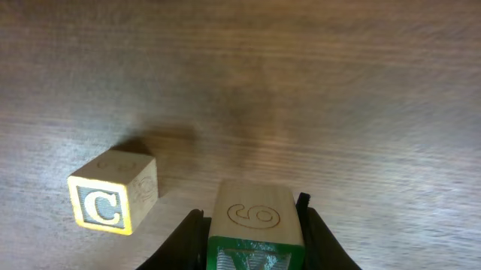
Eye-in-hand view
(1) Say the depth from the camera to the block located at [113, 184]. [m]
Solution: 0.11 metres
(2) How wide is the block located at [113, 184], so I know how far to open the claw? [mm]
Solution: 45 millimetres
